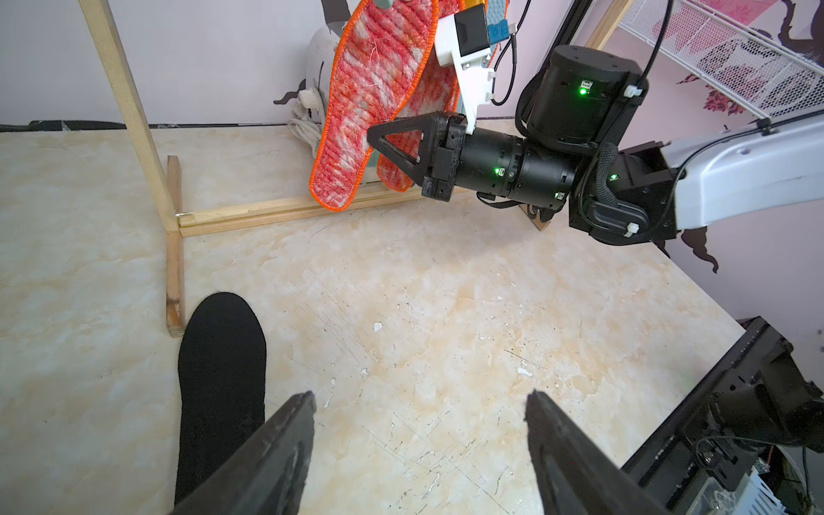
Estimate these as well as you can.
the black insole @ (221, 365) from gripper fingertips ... 29.1 cm.
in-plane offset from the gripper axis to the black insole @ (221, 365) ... Left by 20.0 cm, then down by 14.8 cm.
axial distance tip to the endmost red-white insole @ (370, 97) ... 25.4 cm.
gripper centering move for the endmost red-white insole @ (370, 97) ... Left by 4.4 cm, then up by 8.3 cm.
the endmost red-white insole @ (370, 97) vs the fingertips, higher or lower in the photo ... Higher.
